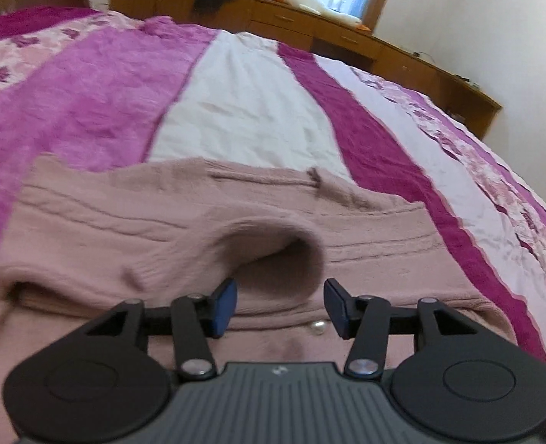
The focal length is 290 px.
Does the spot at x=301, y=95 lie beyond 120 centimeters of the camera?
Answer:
no
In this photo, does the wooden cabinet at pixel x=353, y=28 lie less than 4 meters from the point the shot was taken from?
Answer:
yes
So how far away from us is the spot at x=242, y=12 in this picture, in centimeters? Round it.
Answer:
The camera is 173 centimeters from the spot at x=242, y=12.
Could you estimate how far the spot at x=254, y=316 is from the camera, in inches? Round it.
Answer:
7 inches or so.
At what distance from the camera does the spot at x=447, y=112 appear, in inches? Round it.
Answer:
Somewhere near 79 inches.
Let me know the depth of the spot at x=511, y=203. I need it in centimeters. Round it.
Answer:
That's 51 centimeters.
